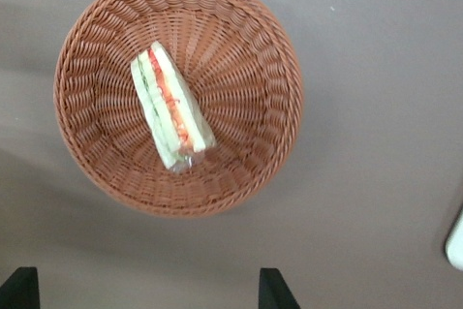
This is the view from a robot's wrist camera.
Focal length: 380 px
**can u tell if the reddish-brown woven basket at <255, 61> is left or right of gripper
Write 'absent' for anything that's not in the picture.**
Relative to my fingers, the reddish-brown woven basket at <255, 61> is on my right.

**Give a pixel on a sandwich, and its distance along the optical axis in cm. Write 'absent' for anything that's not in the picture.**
<169, 107>, 40.4 cm

